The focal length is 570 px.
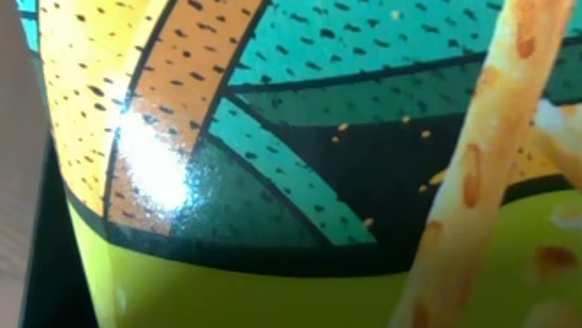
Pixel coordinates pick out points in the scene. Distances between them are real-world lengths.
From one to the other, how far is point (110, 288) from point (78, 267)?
0.214 meters

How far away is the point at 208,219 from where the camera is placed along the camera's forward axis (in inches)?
2.46

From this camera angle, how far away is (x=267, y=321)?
63 mm

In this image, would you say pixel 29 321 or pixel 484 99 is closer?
pixel 484 99

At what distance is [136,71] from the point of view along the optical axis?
6.2 centimetres

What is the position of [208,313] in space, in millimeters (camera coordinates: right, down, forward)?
(-9, 16, 64)

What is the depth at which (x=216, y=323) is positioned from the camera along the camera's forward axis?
6.4 centimetres

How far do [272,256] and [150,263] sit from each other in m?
0.014

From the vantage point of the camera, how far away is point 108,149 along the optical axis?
0.065m

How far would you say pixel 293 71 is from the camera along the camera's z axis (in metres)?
0.057

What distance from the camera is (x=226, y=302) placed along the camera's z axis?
64 mm

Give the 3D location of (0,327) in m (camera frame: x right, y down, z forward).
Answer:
(-0.189, 0.107, 0.410)

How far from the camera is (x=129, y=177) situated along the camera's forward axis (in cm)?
6.4

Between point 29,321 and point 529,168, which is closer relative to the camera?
point 529,168

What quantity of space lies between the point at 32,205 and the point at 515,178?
0.366 meters

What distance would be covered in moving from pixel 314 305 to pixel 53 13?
42 mm

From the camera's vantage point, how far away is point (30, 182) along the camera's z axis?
37.2 cm

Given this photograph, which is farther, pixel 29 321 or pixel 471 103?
pixel 29 321

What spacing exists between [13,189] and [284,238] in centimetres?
36.4

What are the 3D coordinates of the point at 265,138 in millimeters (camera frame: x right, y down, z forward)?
(-2, -3, 59)
